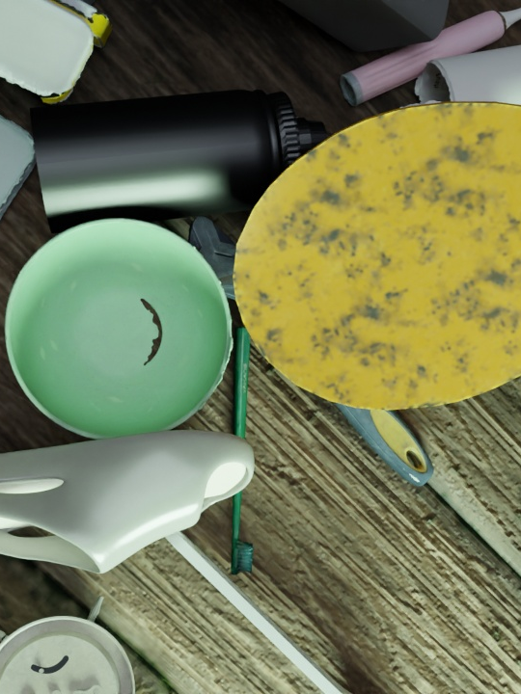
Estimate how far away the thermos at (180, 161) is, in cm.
63.4
